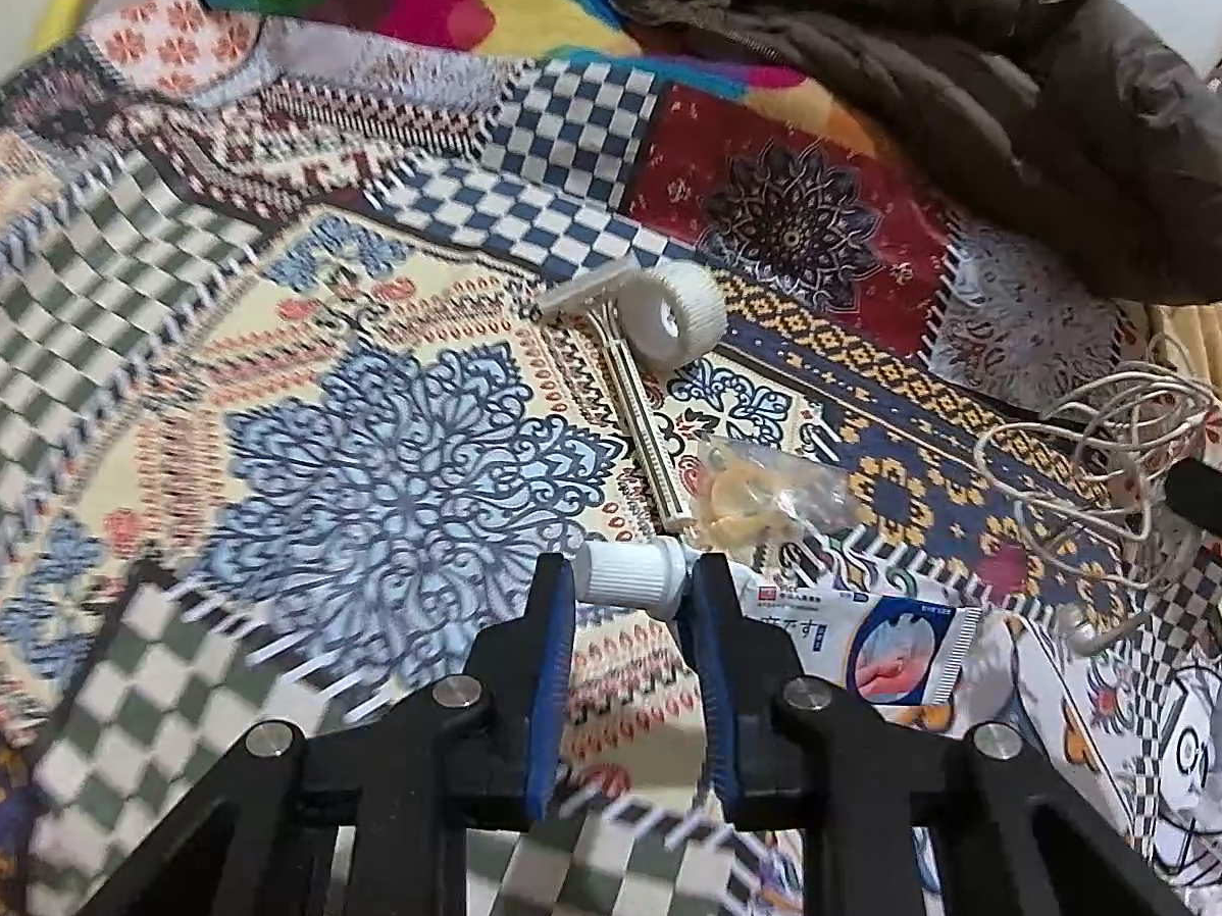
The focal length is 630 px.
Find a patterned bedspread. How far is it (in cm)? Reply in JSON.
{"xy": [390, 462], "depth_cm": 18.6}
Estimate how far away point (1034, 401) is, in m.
0.352
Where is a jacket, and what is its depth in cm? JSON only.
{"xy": [990, 75], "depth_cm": 29.8}
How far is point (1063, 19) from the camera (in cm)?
26.1
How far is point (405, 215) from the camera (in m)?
0.261
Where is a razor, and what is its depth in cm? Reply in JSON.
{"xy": [635, 392], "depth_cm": 22.1}
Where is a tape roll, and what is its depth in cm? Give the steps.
Position in the image: (674, 314)
Edges: (627, 336), (719, 290)
Size in pixels = sqrt((719 - 627)**2 + (336 - 290)**2) = 103 px
Actual size ~ 3.8 cm
Distance from the camera = focal length * actual size / size in pixels = 630 * 3.8 / 103 = 23.2 cm
